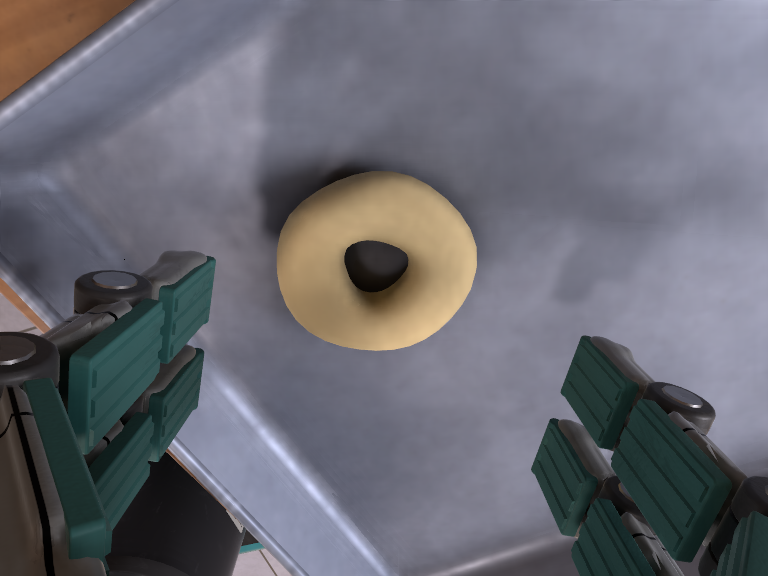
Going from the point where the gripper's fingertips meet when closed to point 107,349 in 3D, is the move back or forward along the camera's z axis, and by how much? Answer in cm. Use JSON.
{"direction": "back", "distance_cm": 5.7}

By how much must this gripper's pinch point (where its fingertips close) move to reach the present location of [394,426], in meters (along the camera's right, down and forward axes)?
(0.005, 0.039, 0.105)

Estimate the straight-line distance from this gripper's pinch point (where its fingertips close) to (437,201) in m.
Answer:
0.069

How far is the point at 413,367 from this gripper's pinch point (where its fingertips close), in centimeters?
9.0

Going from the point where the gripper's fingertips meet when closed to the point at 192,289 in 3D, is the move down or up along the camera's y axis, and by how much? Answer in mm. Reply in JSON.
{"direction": "up", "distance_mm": 26}

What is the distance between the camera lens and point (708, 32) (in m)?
0.172

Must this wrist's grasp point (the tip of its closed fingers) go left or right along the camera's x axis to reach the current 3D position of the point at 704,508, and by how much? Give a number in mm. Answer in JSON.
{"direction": "right", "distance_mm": 57}

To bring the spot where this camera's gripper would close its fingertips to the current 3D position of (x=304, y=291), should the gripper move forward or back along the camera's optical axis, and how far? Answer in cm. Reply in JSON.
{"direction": "forward", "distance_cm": 4.7}

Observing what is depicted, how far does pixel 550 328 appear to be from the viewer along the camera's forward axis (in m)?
0.224

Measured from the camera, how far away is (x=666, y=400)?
4.64 inches

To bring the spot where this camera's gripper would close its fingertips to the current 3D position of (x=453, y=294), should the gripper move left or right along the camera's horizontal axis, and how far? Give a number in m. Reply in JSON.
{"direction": "right", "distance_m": 0.025}

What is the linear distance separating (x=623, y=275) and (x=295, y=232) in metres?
0.131

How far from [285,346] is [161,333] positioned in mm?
114

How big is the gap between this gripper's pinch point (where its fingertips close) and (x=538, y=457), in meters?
0.055

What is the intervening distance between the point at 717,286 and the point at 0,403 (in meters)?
0.234

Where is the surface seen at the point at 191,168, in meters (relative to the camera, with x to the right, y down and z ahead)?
(-0.072, -0.045, 0.198)

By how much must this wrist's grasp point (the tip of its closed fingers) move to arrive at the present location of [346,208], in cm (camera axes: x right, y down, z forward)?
(-1.3, -5.4, 3.2)

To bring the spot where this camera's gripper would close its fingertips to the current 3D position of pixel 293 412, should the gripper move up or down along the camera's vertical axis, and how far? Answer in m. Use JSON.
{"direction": "down", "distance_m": 0.032}

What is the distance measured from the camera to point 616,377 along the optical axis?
5.09 inches

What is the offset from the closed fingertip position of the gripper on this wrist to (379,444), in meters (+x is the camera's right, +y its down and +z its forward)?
(-0.003, 0.049, 0.110)
